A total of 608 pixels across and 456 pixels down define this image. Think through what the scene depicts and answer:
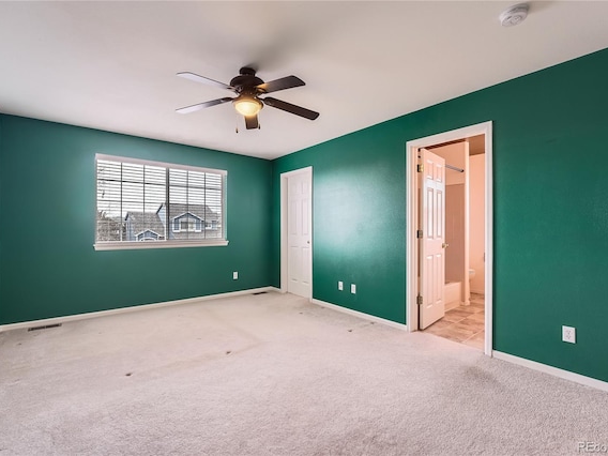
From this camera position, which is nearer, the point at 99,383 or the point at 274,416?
the point at 274,416

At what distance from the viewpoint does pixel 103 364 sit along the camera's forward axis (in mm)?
2666

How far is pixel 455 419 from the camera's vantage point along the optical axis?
6.26ft

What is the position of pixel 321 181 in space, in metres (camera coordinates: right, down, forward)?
(0.27, -0.72, 4.73)

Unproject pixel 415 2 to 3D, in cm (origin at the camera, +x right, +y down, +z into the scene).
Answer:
(64, -130, 176)

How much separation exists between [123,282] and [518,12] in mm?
4975

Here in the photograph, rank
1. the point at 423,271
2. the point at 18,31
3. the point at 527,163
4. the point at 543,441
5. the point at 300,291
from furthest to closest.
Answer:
the point at 300,291
the point at 423,271
the point at 527,163
the point at 18,31
the point at 543,441

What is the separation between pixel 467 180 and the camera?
4679mm

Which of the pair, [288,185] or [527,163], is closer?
[527,163]

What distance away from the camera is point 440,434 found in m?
1.77

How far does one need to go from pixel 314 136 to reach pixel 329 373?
10.3 feet

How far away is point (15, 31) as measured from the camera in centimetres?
203

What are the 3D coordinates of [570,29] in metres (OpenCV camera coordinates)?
(1.74, -1.30, 2.01)

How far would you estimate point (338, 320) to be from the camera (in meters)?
3.95

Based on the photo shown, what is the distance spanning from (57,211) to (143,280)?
1.39 metres

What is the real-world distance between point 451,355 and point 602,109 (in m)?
2.31

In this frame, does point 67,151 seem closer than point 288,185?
Yes

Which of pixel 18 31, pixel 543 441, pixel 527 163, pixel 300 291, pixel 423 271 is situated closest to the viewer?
pixel 543 441

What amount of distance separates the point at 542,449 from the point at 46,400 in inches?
121

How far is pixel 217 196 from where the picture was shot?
17.5 ft

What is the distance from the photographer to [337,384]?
232 cm

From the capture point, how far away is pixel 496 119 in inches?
111

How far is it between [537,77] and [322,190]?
2.80 m
